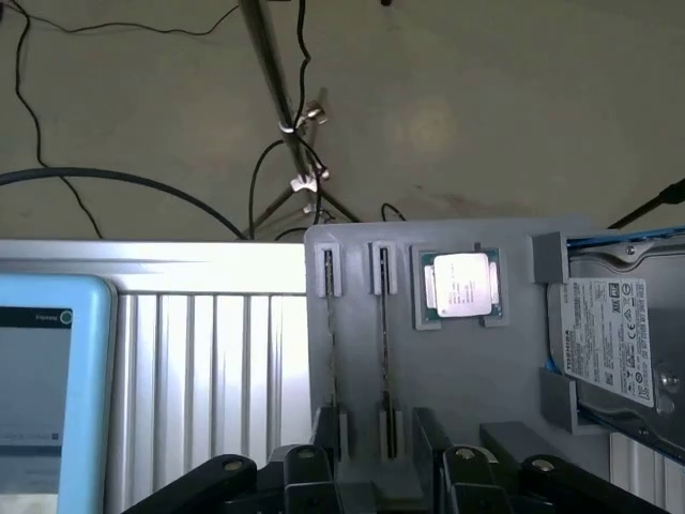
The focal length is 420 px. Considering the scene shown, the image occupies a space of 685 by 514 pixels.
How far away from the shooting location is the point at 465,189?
1180 mm

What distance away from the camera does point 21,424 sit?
26.2 centimetres

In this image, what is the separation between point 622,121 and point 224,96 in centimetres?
114.5

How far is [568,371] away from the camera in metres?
0.267

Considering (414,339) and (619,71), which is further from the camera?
(619,71)

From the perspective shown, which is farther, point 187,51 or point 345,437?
point 187,51

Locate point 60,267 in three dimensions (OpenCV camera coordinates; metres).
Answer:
(-0.200, 0.004, 0.297)

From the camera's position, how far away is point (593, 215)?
118.4 centimetres

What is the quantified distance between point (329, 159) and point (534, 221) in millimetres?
925

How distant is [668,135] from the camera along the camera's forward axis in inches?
47.56

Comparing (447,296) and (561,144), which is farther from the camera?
(561,144)

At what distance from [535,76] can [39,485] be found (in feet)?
4.546

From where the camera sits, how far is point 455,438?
29.2cm

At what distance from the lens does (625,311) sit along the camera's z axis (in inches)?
8.41

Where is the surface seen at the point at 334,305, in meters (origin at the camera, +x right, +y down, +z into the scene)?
(-0.005, 0.030, 0.292)

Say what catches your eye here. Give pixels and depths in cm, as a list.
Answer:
- grey holder (471,386): 29.4 cm
- ram (384,343): 29.0 cm
- ribbed worktop (214,363): 29.9 cm

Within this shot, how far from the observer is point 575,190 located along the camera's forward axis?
3.900 feet

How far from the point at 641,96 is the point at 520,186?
45.8 cm
